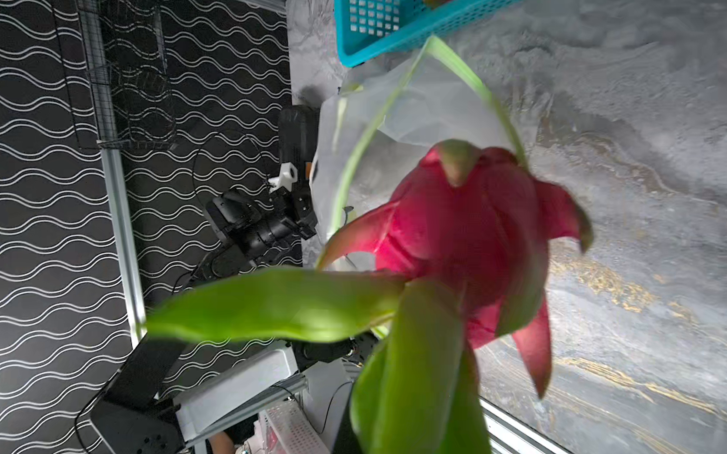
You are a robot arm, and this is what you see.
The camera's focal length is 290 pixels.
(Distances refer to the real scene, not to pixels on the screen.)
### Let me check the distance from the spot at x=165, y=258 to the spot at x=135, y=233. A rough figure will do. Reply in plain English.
Roughly 8 cm.

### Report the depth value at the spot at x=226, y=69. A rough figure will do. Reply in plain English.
It's 76 cm away.

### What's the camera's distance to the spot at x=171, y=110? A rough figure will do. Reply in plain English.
70 cm.

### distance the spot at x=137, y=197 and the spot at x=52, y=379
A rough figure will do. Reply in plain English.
Close to 38 cm.

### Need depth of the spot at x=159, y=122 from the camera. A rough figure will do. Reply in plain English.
69 cm.

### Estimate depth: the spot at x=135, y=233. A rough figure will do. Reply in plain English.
Roughly 68 cm.

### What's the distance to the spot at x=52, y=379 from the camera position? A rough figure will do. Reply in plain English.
Its depth is about 61 cm.

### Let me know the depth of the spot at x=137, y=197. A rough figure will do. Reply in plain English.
It's roughly 67 cm from the lens.

